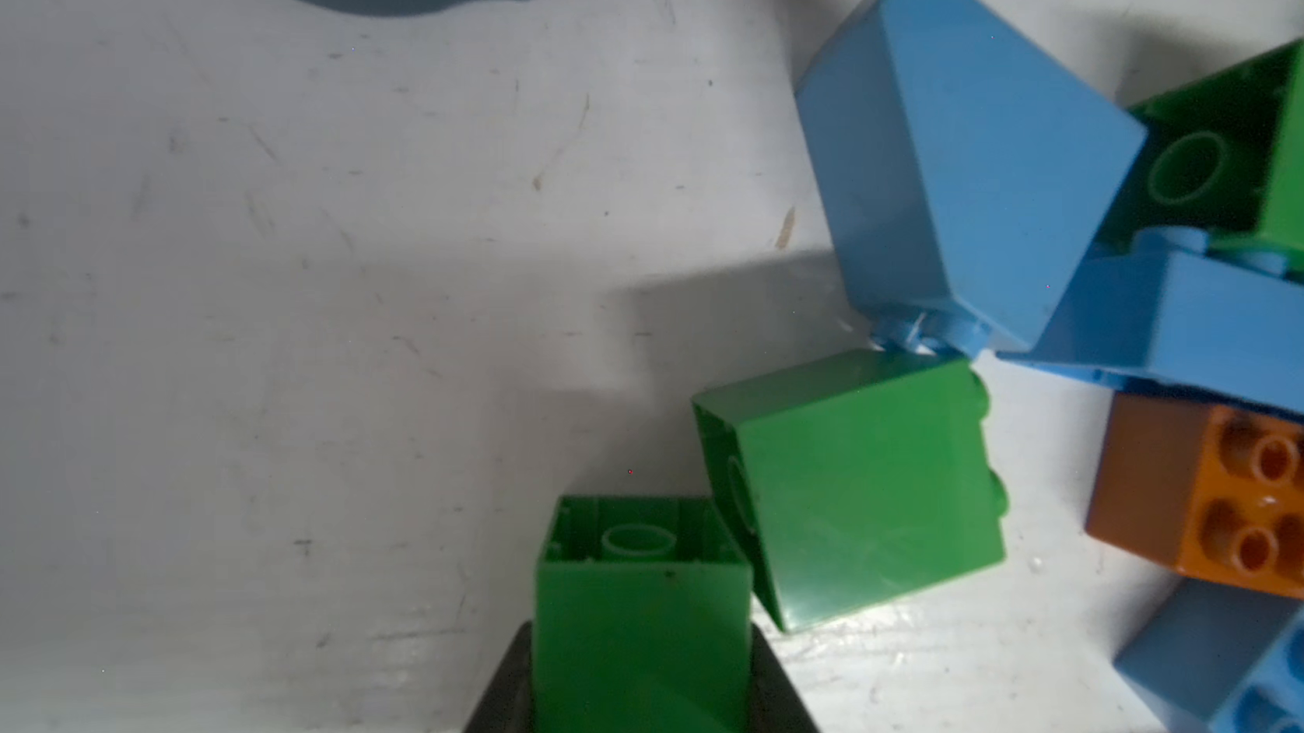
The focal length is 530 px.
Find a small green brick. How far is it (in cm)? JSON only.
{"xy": [1258, 163], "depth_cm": 9.7}
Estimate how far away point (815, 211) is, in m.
0.11
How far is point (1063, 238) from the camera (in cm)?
8.4
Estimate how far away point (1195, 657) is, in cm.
11.2
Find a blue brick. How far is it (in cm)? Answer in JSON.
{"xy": [973, 156], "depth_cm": 8.3}
